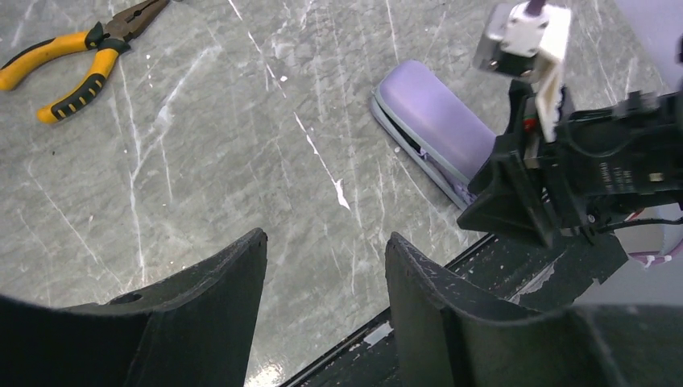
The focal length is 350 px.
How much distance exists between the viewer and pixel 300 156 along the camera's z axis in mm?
349

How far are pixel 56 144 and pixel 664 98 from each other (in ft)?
1.414

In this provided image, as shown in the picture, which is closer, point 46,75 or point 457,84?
point 46,75

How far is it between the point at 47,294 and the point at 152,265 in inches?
2.93

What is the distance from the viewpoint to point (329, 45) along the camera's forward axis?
387mm

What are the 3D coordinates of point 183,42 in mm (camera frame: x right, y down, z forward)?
(-154, -150, 338)

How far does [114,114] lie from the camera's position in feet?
1.000

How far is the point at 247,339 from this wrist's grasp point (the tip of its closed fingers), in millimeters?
51

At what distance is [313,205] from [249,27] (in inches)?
7.89

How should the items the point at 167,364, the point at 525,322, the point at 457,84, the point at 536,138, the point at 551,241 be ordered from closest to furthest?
the point at 525,322, the point at 167,364, the point at 536,138, the point at 551,241, the point at 457,84

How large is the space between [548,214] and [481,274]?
148 mm

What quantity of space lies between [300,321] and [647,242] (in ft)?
1.577

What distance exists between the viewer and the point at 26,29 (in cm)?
29.9

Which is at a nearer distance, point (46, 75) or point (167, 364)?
point (167, 364)

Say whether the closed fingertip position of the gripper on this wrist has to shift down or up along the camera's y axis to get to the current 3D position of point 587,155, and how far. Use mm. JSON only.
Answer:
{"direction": "up", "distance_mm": 42}

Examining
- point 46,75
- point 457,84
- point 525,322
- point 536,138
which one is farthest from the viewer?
point 457,84

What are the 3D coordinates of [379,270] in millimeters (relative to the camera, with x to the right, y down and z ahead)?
(39, 75, 348)

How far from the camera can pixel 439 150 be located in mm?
348

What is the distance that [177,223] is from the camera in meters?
0.302

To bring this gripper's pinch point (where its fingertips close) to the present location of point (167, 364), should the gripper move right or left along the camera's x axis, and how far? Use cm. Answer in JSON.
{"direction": "left", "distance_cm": 2.6}

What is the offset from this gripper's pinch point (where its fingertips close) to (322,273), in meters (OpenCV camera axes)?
(-0.011, 0.056, 0.181)

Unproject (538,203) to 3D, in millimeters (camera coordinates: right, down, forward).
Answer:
(139, 6, 243)

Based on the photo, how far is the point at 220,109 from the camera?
1.098ft

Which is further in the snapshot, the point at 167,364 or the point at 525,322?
the point at 167,364

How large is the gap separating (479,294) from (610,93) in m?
0.601

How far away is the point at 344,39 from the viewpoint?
39.4cm

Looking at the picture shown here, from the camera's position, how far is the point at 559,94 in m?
0.217
